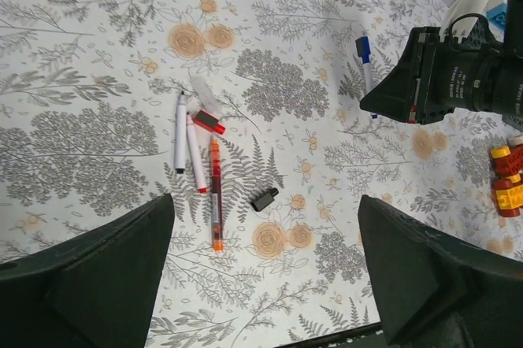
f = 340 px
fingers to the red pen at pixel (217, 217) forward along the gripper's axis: 9.8 centimeters
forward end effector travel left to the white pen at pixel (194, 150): 15.2 centimeters
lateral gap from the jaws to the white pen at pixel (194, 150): left: 7.7 centimeters
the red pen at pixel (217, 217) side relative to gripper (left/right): left
